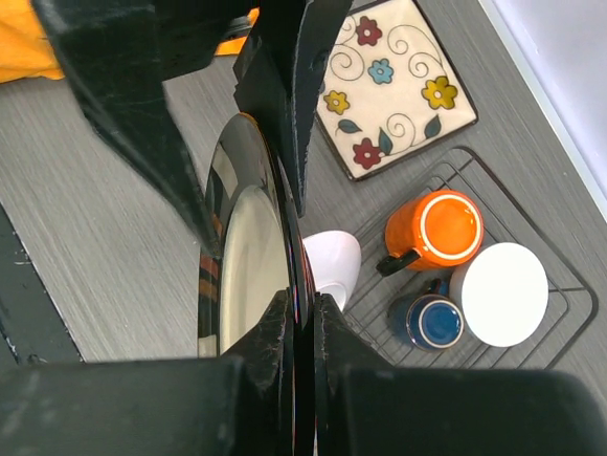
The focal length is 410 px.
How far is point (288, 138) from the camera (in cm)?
16.3
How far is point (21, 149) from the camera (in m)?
0.48
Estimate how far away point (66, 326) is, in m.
0.47
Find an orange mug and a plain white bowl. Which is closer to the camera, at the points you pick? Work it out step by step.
Orange mug: pixel (435, 231), depth ≈ 43.4 cm
Plain white bowl: pixel (333, 251), depth ≈ 37.6 cm
Compare the depths: 37.6 < 43.4
Closer to the camera: plain white bowl
